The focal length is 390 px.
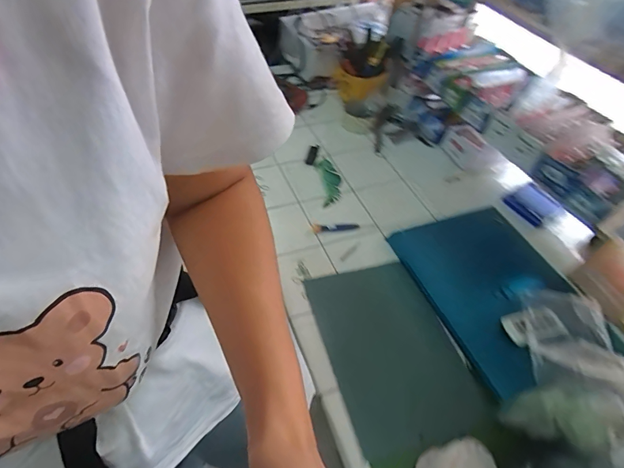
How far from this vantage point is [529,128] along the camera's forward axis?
729mm

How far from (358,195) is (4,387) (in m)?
0.678

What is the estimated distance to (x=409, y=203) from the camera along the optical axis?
79.6 centimetres

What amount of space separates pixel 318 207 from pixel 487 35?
0.609 metres

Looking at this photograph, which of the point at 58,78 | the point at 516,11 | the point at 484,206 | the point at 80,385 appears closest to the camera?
the point at 58,78

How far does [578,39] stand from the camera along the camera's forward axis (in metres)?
0.589

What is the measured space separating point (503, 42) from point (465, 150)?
0.270 meters

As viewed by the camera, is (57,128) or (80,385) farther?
(80,385)

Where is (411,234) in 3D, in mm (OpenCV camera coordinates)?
(182, 1, 729)

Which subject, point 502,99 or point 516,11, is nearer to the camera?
point 516,11

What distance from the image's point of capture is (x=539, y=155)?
68.2 centimetres

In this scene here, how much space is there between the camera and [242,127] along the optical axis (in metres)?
0.238

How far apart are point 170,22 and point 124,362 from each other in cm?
19.1

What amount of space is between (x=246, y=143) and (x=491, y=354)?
1.655ft

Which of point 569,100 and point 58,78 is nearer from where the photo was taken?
point 58,78

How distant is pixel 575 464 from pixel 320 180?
0.590 m

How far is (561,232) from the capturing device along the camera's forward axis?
78.7 centimetres

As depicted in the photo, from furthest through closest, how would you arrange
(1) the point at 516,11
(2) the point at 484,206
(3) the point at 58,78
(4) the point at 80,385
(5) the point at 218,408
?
(2) the point at 484,206 → (1) the point at 516,11 → (5) the point at 218,408 → (4) the point at 80,385 → (3) the point at 58,78

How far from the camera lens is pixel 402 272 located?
2.209 ft

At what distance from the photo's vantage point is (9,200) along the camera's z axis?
0.496 feet

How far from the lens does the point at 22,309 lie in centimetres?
16.3

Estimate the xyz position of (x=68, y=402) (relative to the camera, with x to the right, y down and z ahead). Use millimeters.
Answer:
(-137, 95, 212)

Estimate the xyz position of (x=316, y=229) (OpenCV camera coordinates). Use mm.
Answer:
(6, -8, 715)
